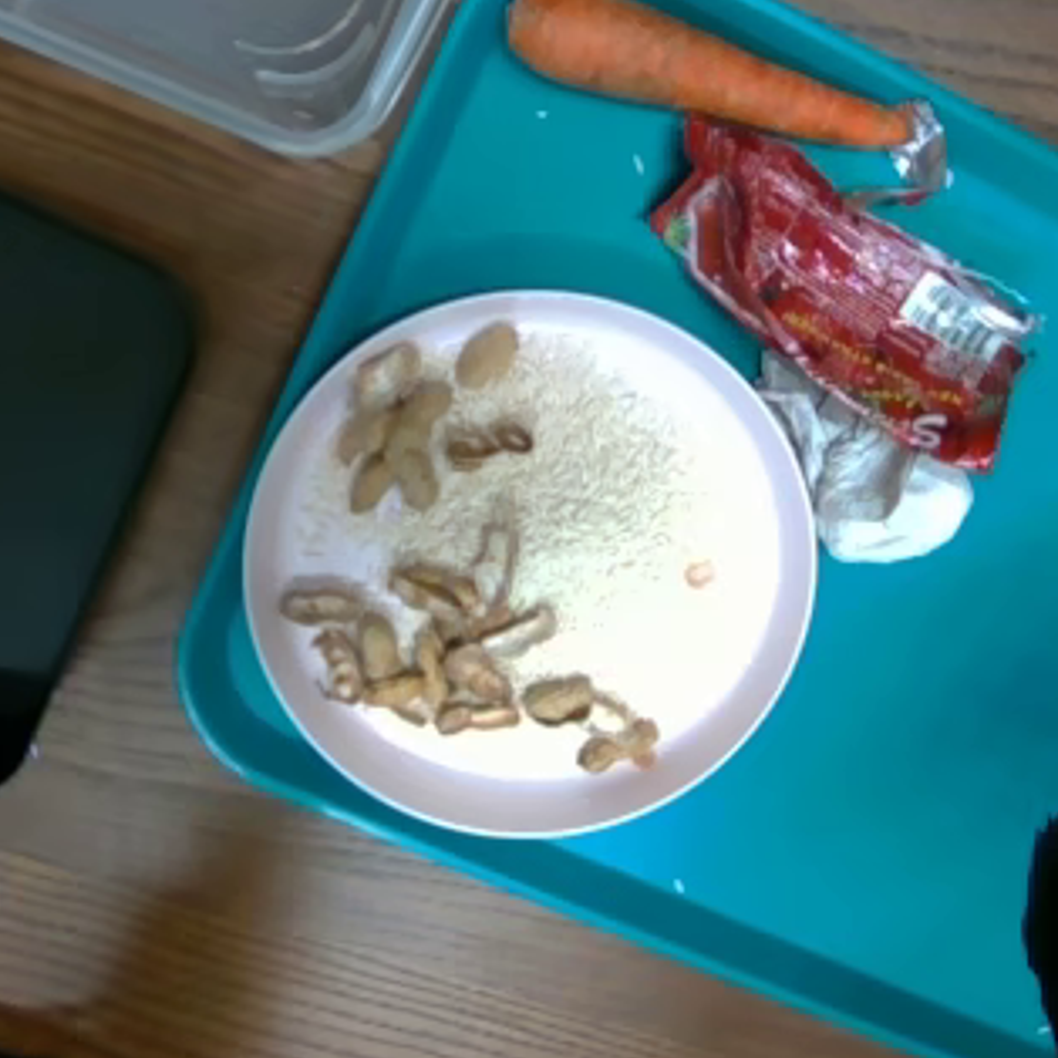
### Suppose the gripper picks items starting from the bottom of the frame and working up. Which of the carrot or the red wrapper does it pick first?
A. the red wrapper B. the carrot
A

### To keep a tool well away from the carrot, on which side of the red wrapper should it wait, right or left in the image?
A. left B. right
B

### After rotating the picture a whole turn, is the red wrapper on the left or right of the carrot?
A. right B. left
A

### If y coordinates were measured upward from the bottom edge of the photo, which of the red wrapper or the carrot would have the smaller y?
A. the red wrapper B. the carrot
A

